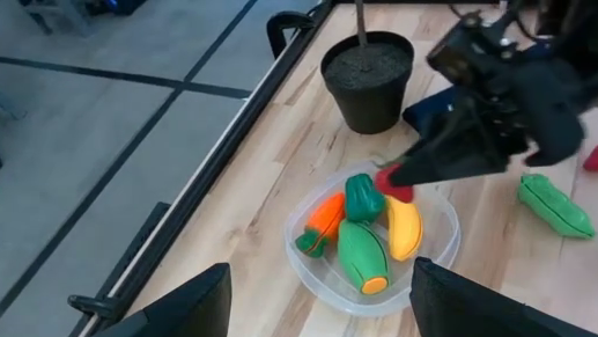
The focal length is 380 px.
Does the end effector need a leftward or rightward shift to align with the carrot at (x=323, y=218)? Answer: right
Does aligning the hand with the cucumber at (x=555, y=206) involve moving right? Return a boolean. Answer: True
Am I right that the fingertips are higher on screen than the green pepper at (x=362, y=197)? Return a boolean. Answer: False
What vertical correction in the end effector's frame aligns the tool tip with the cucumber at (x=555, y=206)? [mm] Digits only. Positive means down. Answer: 73
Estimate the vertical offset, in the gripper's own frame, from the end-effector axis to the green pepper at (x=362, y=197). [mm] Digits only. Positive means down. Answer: 74
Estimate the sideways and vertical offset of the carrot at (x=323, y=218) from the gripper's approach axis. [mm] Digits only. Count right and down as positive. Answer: 35, 102
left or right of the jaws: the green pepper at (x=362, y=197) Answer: right
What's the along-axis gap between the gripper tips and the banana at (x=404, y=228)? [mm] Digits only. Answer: 287
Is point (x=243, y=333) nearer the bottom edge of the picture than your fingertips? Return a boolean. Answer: True
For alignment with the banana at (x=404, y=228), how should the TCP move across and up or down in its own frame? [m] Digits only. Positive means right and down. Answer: 0.122, 0.103
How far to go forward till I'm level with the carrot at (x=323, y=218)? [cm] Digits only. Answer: 31.8
